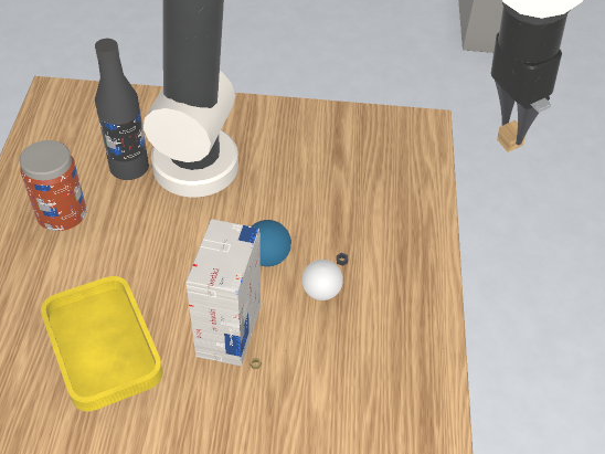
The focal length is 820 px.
Prompt: the depth at the bottle at x=119, y=115?
[a] 1178 millimeters
[b] 2666 millimeters
[c] 4011 millimeters
[d] 1772 millimeters
Response: [a] 1178 millimeters

Prompt: How far does the surface at x=332, y=296 sit from the cube at x=509, y=136?
[a] 177 millimeters
[b] 1044 millimeters
[c] 578 millimeters
[d] 320 millimeters
Response: [d] 320 millimeters

Prompt: I'd like the distance from the camera to the ball at x=273, y=242.
[a] 775 millimeters
[b] 364 millimeters
[c] 531 millimeters
[d] 1130 millimeters
Response: [d] 1130 millimeters

Prompt: What distance is the box at x=225, y=292 from the camera at?
[a] 1990 millimeters
[b] 949 millimeters
[c] 452 millimeters
Response: [b] 949 millimeters

Prompt: How far away does the cube at x=509, y=136 sit from the point where this was shot?
[a] 1060 millimeters
[b] 1963 millimeters
Response: [a] 1060 millimeters

